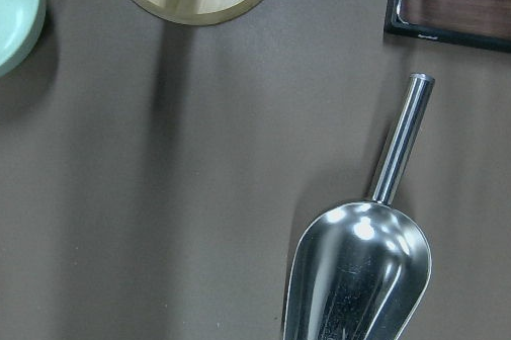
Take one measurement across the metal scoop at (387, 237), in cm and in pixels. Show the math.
Actual span ≈ 8.0 cm
Edge pixels: (335, 206), (431, 263)
Apparent span = sqrt((431 - 335)^2 + (263 - 206)^2) = 112 px
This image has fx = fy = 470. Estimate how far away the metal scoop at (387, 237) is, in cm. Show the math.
Distance from the camera = focal length * actual span / apparent span = 470 * 8.0 / 112 = 33.6 cm
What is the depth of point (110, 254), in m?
0.366
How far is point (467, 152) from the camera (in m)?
0.377
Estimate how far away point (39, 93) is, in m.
0.368
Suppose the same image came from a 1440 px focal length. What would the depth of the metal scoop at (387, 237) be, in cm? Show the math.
Distance from the camera = focal length * actual span / apparent span = 1440 * 8.0 / 112 = 102.9 cm
